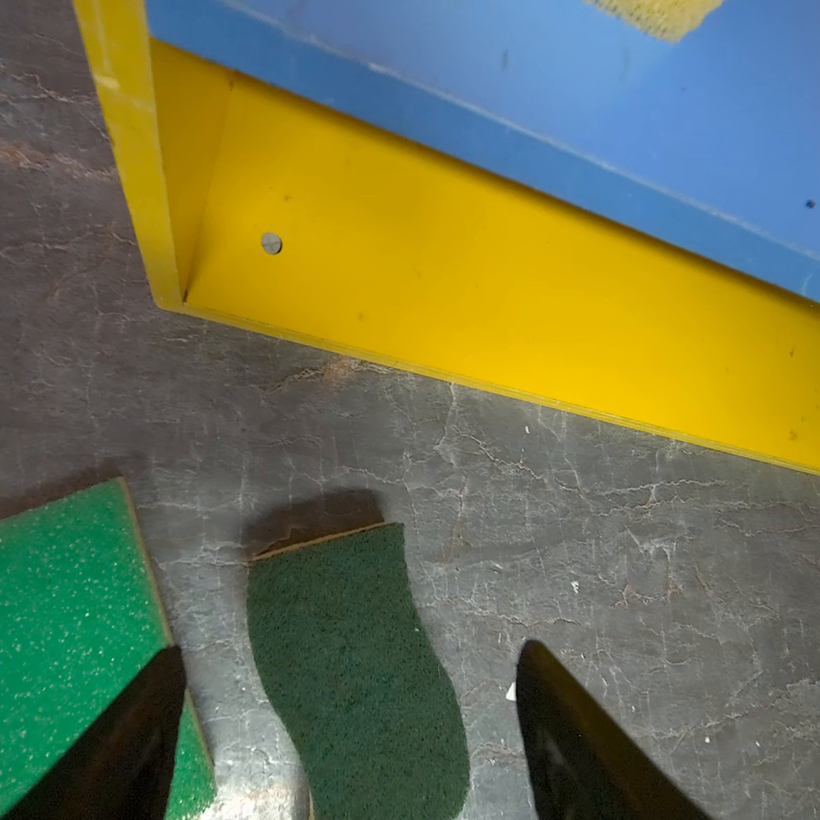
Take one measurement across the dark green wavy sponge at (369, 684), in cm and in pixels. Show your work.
Real size: about 6.8 cm
Edges: (277, 714), (440, 663)
Size in pixels = sqrt((440 - 277)^2 + (714 - 663)^2) = 171 px
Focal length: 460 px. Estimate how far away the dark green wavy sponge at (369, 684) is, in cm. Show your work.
Depth = focal length * real size / size in pixels = 460 * 6.8 / 171 = 18.3 cm
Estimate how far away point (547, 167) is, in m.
0.096
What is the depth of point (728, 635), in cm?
26.7
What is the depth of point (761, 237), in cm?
10.6
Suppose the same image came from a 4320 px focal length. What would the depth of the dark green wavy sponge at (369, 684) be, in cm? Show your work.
Depth = focal length * real size / size in pixels = 4320 * 6.8 / 171 = 171.8 cm
